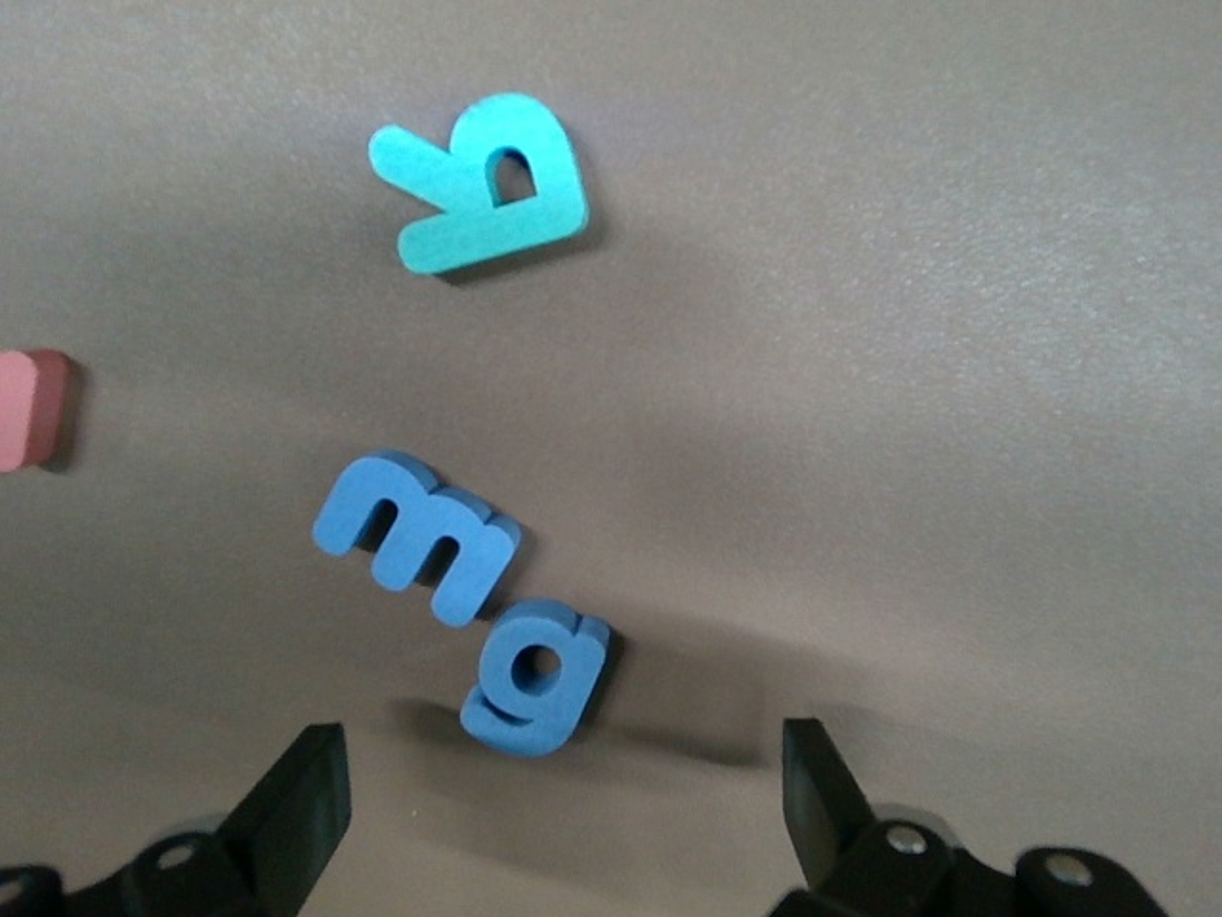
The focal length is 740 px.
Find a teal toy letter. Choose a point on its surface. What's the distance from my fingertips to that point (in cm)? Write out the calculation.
Where the fingertips would meet: pixel (566, 730), depth ~ 16.4 cm
Teal toy letter: pixel (487, 186), depth ~ 12.7 cm
Ahead = object depth - fingertip depth = 12.7 - 16.4 = -3.7 cm
Right of the fingertips ~ -1.1 cm
Down from the fingertips ~ -10.7 cm
Distance = sqrt(ahead**2 + right**2 + down**2) = sqrt((-3.7)**2 + (-1.1)**2 + (-10.7)**2) = 11.4 cm
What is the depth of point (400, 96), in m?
0.132
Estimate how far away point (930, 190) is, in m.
0.129
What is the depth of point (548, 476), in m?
0.147
